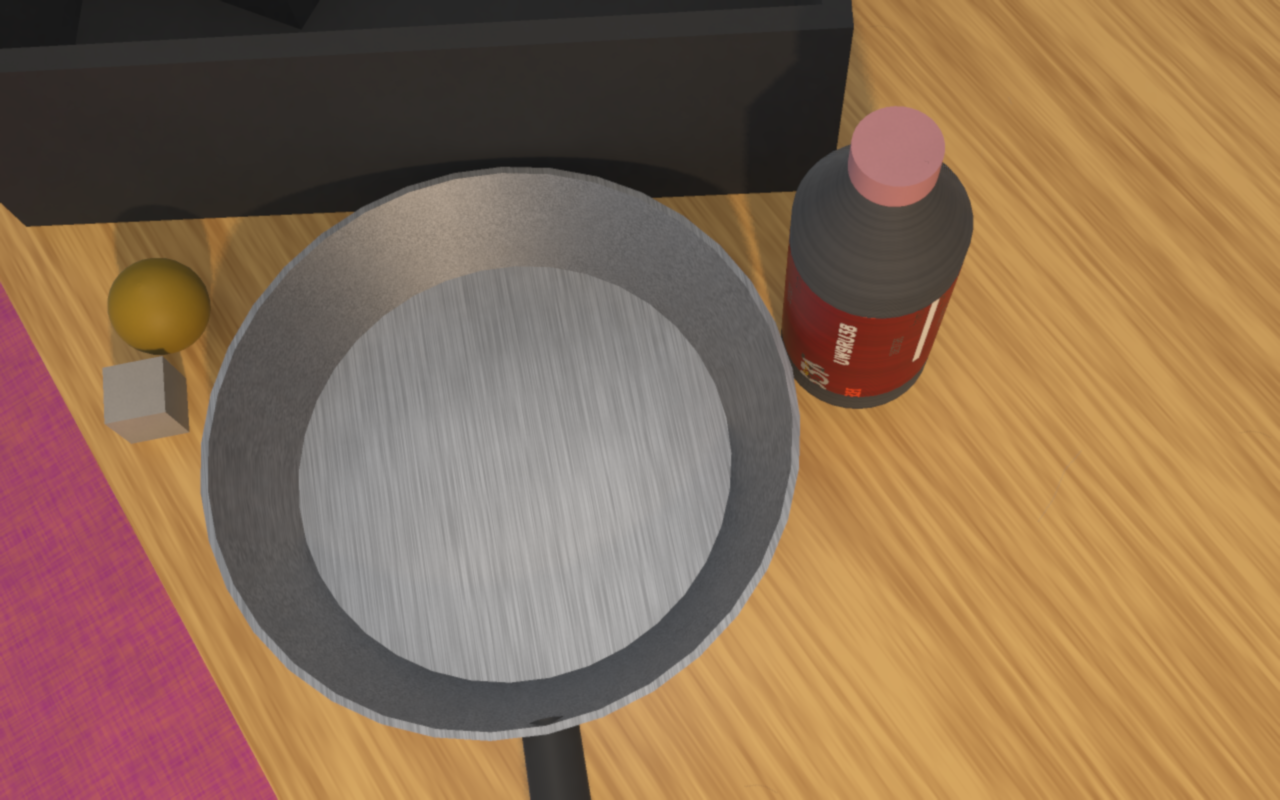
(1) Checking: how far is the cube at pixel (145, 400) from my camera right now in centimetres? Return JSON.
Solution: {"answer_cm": 54.9}
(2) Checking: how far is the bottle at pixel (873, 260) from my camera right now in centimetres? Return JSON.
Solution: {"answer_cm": 44.2}
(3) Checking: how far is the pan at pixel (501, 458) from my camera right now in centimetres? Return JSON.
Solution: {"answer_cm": 55.3}
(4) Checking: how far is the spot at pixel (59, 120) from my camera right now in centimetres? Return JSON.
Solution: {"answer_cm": 53.0}
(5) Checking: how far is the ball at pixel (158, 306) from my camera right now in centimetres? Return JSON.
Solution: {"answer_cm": 55.0}
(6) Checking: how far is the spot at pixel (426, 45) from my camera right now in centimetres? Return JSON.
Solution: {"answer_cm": 49.0}
